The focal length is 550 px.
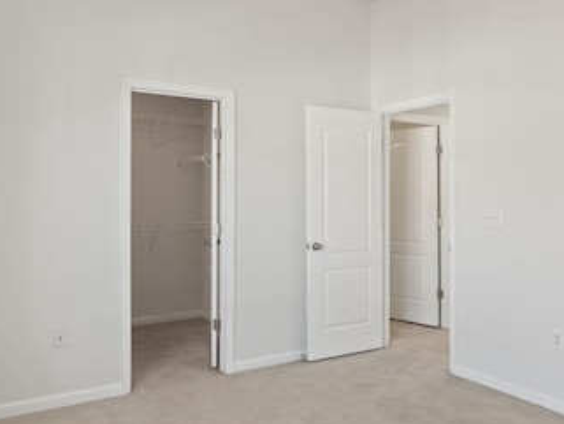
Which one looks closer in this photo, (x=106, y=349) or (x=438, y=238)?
(x=106, y=349)

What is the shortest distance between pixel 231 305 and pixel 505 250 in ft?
6.54

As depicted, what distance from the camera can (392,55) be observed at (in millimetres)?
4686

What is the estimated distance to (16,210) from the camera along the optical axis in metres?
3.38

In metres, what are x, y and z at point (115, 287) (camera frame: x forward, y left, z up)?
(3.70, 1.11, -0.50)

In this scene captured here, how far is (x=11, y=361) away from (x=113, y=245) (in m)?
0.91

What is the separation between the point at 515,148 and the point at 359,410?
199 centimetres

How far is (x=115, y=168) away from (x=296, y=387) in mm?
1939

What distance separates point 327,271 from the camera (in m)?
4.50

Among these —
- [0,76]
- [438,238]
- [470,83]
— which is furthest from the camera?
[438,238]

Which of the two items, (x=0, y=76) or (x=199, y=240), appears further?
(x=199, y=240)

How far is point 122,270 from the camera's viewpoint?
372 cm

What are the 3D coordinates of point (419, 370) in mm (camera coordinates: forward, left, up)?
(4249, -1046, -1202)

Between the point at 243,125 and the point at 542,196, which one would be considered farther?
the point at 243,125

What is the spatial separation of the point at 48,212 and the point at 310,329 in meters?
2.16

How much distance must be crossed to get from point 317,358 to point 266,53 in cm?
245

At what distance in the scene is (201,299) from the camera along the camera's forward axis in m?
6.38

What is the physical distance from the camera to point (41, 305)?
3475 mm

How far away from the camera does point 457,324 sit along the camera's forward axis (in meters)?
4.12

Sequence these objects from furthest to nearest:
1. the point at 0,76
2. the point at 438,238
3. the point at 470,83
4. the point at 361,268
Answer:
1. the point at 438,238
2. the point at 361,268
3. the point at 470,83
4. the point at 0,76

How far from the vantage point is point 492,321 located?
3874 millimetres

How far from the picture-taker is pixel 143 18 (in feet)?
12.4

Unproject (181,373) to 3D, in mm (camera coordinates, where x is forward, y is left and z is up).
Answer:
(4170, 747, -1201)
